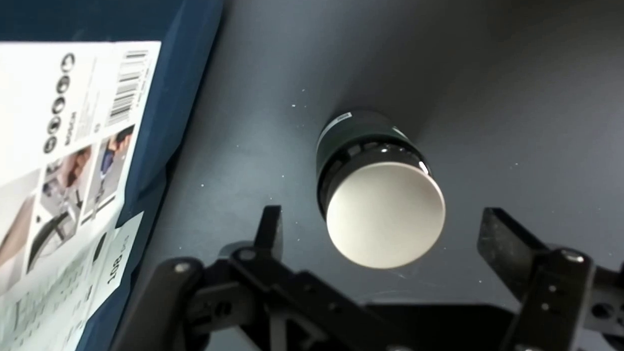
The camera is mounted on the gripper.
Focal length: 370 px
(1) Need to know the nearer one: pixel (x=14, y=85) or pixel (x=470, y=246).
Solution: Of pixel (x=14, y=85) and pixel (x=470, y=246), the one in front from the camera's view is pixel (x=14, y=85).
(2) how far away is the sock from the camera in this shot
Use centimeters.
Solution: I don't see any sock in this image.
(3) Give a pixel on the bottle, and its distance along the optical axis in centimeters.
Solution: (x=386, y=213), 16.5 centimetres
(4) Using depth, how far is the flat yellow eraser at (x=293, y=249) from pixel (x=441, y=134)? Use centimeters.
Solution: This image doesn't seem to have a flat yellow eraser in it.
